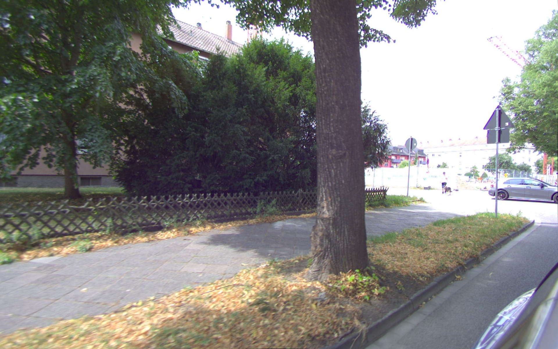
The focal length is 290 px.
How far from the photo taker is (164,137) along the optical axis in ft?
28.4

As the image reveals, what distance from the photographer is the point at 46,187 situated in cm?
1398

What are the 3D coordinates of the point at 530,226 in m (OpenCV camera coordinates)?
(7.33, 1.54, 8.29)

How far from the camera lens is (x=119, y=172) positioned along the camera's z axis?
11466 millimetres

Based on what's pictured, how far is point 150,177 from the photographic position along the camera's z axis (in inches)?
327

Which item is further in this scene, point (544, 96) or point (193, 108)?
point (544, 96)

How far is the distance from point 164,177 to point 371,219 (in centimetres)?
588

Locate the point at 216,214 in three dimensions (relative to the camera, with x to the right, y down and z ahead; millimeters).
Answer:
(-1356, 966, 6629)

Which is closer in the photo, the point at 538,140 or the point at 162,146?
the point at 162,146

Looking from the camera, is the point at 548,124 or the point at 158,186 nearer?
the point at 158,186

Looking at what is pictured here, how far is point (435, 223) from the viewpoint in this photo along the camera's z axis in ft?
24.2

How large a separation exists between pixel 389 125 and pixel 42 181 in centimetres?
1662

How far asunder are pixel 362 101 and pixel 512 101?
114 feet

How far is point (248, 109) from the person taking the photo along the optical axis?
31.2 ft

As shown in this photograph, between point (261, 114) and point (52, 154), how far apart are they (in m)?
6.60

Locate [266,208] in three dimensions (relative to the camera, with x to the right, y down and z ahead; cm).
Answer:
(-22, 95, 752)

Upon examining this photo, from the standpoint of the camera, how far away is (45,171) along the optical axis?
1452 centimetres

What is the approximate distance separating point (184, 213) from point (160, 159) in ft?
8.18

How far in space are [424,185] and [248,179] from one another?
24.6 meters

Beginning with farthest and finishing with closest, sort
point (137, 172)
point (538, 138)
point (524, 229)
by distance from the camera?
point (538, 138), point (137, 172), point (524, 229)

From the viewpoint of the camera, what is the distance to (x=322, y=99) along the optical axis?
336 centimetres

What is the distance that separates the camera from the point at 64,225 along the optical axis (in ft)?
17.5

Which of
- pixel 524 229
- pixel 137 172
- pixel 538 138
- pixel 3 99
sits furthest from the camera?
pixel 538 138
